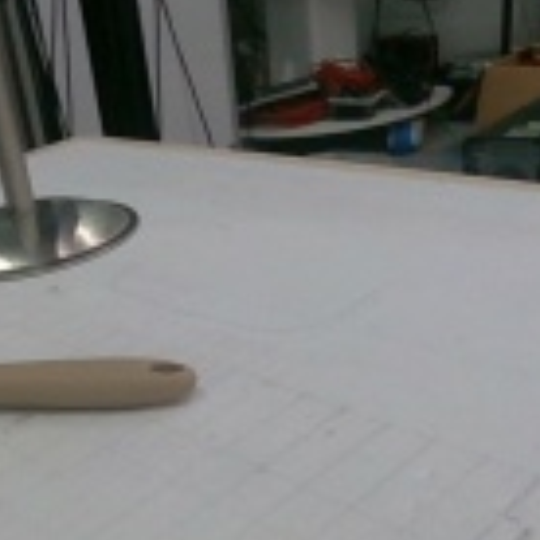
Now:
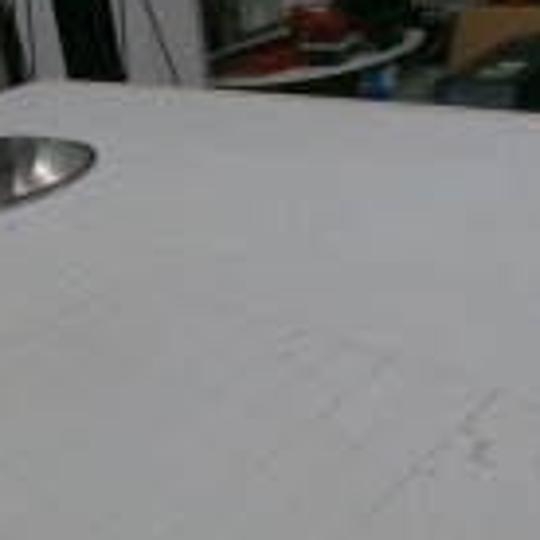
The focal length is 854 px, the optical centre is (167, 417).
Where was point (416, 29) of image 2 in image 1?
[444, 86]
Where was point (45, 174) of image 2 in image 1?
[87, 236]
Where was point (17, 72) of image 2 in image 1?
[54, 128]
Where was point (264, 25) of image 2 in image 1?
[293, 79]
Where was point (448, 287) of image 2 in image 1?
[488, 368]
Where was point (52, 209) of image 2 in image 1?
[96, 272]
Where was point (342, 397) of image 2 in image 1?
[386, 478]
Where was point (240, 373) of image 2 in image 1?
[284, 449]
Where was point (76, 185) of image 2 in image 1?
[119, 249]
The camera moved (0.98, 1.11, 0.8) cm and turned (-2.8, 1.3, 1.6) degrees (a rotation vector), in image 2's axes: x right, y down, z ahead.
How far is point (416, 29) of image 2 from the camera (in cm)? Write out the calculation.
Same point in image 1: (444, 86)
Lens distortion: small
Without the rotation = (444, 86) rotated by (2.8, -1.3, -1.6) degrees = (418, 32)
Shift in y = 32 - 29 = 3 px, too small to triangulate
Depth: about 289.1 cm
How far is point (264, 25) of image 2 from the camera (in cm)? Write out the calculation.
Same point in image 1: (293, 79)
Lens distortion: small
Without the rotation = (293, 79) rotated by (2.8, -1.3, -1.6) degrees = (265, 28)
Shift in y = 28 - 25 = 3 px, too small to triangulate
Depth: about 304.5 cm
